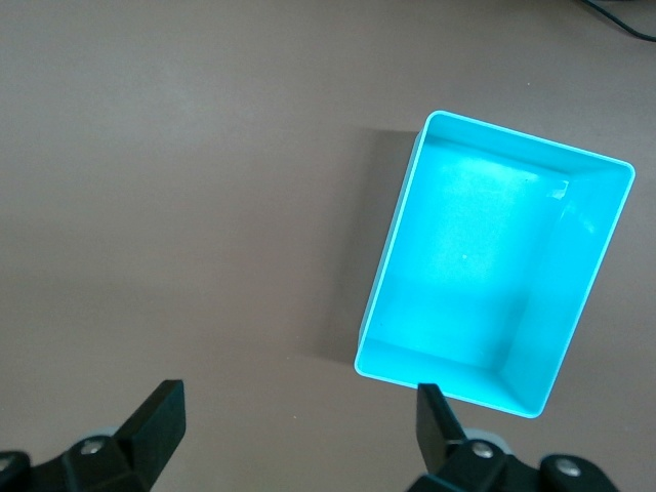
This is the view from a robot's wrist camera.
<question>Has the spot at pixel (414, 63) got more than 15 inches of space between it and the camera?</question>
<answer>Yes</answer>
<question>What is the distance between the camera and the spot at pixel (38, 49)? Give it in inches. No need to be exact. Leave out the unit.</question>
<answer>21</answer>
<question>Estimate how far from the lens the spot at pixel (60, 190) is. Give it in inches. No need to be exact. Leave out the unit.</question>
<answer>22</answer>
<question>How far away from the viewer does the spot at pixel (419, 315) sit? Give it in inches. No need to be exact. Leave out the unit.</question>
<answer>22</answer>
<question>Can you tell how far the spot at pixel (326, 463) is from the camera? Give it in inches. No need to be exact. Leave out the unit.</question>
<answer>24</answer>
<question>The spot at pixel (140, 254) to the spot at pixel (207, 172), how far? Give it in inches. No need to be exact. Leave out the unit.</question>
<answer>6</answer>
